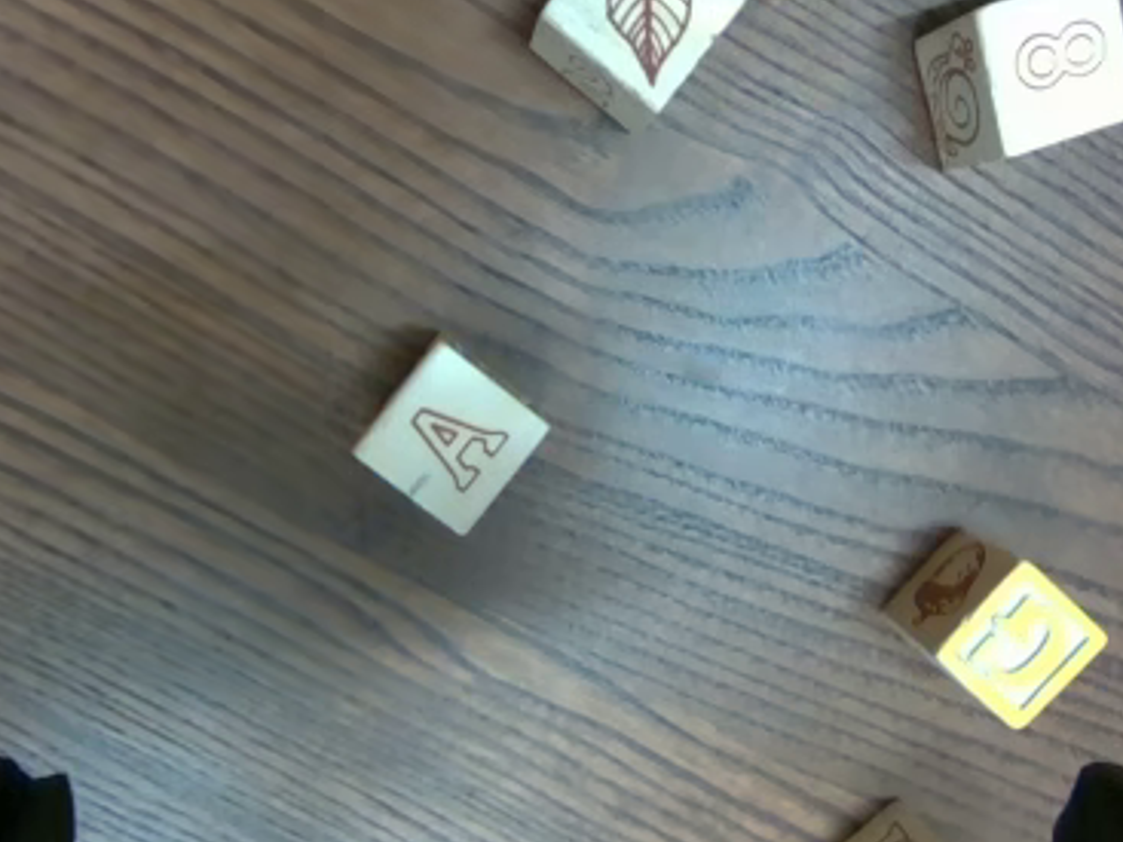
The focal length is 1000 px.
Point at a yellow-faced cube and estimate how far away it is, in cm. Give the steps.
Pixel: (980, 607)
Edge pixels: (952, 672), (1041, 576)
Size in the image = √((1041 − 952)² + (672 − 576)²) = 131 px
Physical size ≈ 2.9 cm
Depth = focal length × physical size / size in the image = 1000 × 2.9 / 131 = 22.1 cm
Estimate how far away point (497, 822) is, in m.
0.256
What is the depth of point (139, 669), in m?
0.242
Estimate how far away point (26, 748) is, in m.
0.244
